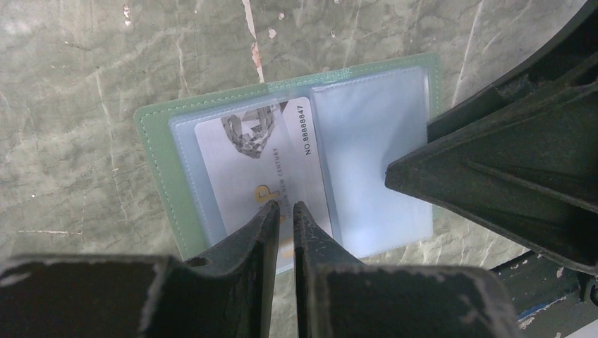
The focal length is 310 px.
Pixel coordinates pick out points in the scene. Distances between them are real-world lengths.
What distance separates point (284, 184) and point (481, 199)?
0.288 ft

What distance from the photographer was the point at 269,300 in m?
0.11

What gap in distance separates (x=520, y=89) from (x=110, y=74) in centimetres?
17.4

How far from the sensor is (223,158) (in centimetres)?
14.1

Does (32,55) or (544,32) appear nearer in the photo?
(32,55)

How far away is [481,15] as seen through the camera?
176 mm

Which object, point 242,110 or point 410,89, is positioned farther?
point 410,89

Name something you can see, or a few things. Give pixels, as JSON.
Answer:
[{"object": "clear sleeves", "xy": [367, 148]}]

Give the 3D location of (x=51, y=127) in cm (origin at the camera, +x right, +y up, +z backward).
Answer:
(-9.8, 1.7, -12.0)

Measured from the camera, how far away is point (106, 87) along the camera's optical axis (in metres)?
0.12

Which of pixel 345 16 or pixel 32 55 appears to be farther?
pixel 345 16

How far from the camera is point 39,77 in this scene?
0.11 metres

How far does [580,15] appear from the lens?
0.394ft

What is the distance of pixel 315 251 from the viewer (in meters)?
0.09

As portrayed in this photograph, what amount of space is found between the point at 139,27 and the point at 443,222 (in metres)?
0.21

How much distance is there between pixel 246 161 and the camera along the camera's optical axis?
0.476 feet

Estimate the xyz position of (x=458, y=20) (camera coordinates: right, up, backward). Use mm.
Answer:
(92, 86, -172)

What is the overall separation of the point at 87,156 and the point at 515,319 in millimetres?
148
